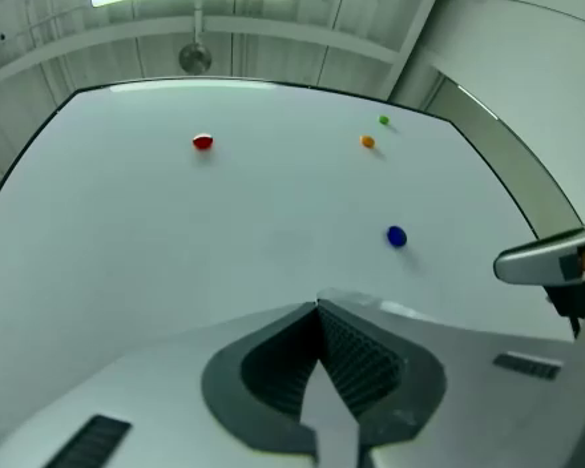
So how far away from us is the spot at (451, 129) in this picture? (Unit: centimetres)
Somewhere near 49.5 cm.
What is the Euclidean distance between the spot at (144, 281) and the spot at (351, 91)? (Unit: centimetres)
That's roughly 197.7 cm.
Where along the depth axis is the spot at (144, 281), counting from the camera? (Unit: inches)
Approximately 7.1 in.
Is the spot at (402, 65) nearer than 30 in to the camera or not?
No
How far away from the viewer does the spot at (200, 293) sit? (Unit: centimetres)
18.6 cm from the camera.
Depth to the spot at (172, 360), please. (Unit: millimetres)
About 164 mm.
